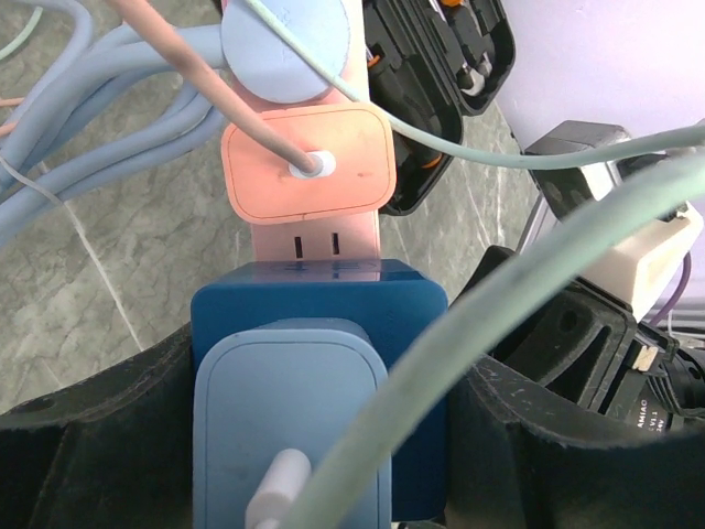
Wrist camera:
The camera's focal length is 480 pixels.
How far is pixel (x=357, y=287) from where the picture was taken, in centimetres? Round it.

It's roughly 11 cm from the lens.

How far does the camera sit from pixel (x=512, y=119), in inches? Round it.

24 in or so.

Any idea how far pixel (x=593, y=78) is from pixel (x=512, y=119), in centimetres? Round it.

It comes to 11 cm.

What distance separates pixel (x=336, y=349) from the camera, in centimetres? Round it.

I'd say 10 cm.

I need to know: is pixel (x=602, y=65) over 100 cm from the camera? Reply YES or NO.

NO.

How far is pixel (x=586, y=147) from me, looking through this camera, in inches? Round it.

Pixel (x=586, y=147) sits about 7 in away.

